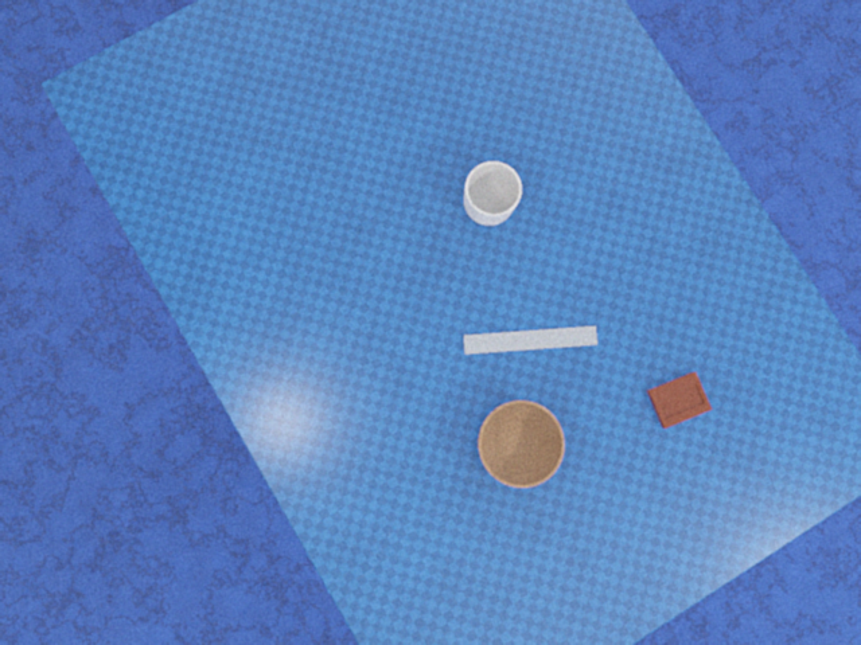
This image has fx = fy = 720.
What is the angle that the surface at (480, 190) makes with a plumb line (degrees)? 89°
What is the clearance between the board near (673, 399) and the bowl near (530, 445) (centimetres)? 15.2cm
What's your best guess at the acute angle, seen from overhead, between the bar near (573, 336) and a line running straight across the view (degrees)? 4°
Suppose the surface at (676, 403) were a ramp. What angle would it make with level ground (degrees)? 1°
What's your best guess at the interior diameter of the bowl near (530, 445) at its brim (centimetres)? 11.3cm
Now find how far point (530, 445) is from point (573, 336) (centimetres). 17.3cm
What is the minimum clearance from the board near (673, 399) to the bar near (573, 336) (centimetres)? 9.9cm
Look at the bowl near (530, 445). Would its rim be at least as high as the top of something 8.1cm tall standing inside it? No
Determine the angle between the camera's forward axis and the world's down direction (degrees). 7°
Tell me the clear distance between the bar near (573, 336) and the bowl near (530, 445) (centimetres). 8.2cm
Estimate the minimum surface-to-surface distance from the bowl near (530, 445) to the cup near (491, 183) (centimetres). 26.5cm
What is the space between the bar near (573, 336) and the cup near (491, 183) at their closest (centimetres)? 16.5cm
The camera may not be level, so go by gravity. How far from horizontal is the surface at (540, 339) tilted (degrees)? 0°
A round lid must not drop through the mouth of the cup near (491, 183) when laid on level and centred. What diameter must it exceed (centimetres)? 7.5cm
